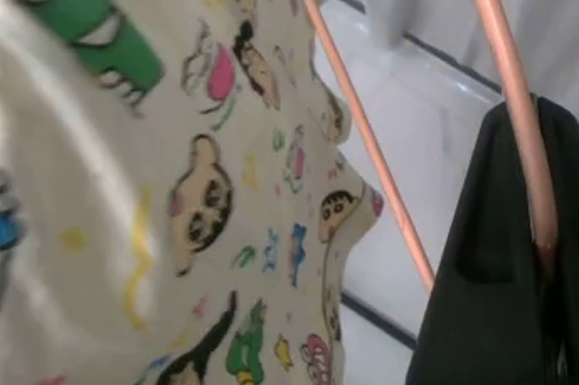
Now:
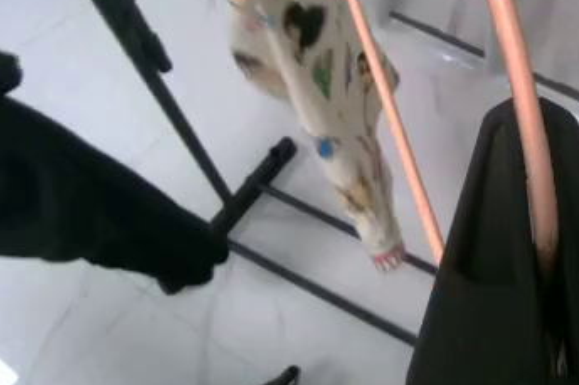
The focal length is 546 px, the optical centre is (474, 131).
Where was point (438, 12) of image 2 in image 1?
[455, 39]
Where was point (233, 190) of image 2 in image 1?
hidden
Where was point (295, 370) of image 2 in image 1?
out of view
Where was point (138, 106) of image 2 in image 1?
hidden
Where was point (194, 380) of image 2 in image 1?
out of view
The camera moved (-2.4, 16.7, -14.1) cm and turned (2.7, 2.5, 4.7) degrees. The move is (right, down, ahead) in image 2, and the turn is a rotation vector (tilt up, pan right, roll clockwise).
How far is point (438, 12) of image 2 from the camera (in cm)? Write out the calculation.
In image 1: (455, 39)
Lens distortion: small
Without the rotation = (455, 39) rotated by (-2.7, -2.5, -4.7) degrees = (425, 68)
Parallax in y = 68 - 12 = 56 px
Pixels from centre = 68 - 131 = -63 px
Depth = (focal length · move down - pixels from centre · move ahead) / parallax = (546 · 16.7 - (-63) · (-14.1)) / 56 = (9118.2 - 888.3) / 56 = 8229.9 / 56 = 147.0 cm
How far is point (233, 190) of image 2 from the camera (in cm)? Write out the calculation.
In image 1: hidden, so can't triangulate
Estimated depth ≈ 122.9 cm
